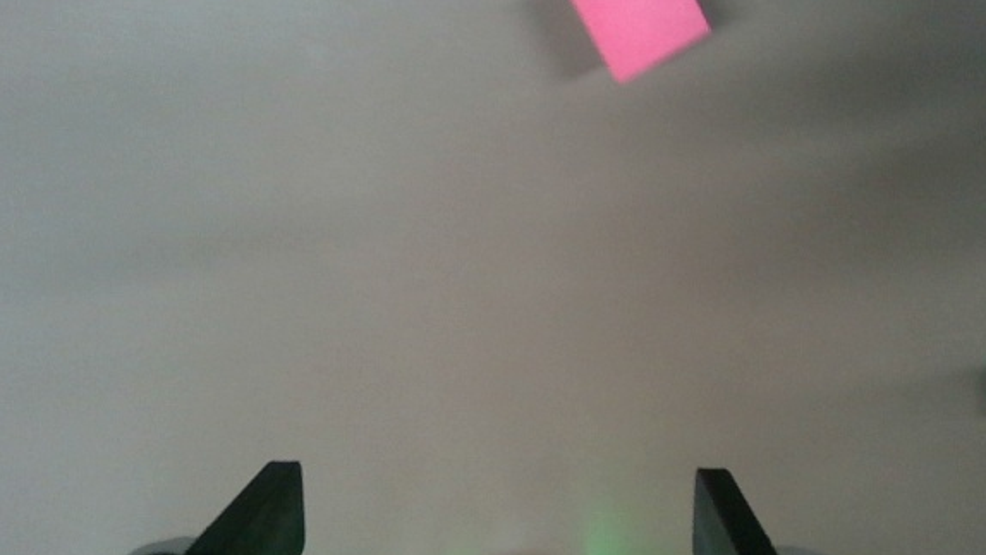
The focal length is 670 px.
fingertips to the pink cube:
0.296 m.
